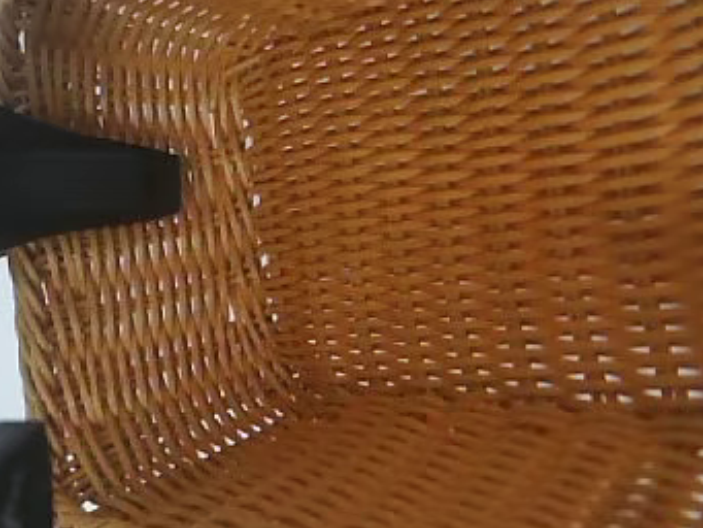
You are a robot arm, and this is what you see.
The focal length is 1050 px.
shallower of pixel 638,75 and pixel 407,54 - Pixel 638,75
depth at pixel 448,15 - 13.6 inches
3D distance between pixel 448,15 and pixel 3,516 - 10.6 inches
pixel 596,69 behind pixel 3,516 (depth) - 7.9 inches
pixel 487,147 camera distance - 13.4 inches
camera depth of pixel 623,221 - 12.0 inches
